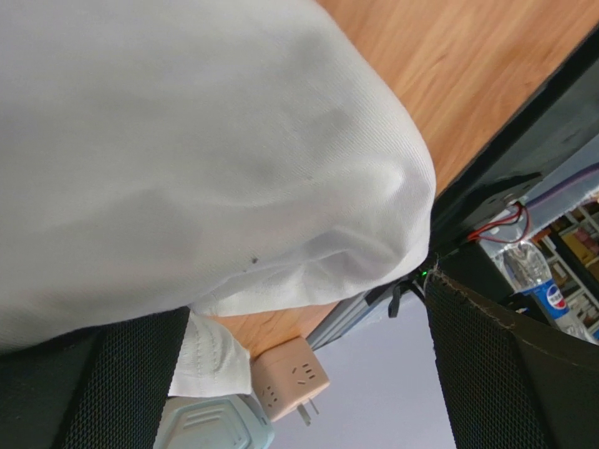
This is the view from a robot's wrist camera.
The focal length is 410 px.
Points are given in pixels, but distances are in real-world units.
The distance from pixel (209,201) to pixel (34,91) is 4 cm.
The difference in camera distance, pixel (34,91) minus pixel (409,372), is -55 cm.
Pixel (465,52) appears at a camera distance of 12 cm.
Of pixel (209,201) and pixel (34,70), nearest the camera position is pixel (34,70).
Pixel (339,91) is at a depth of 9 cm.
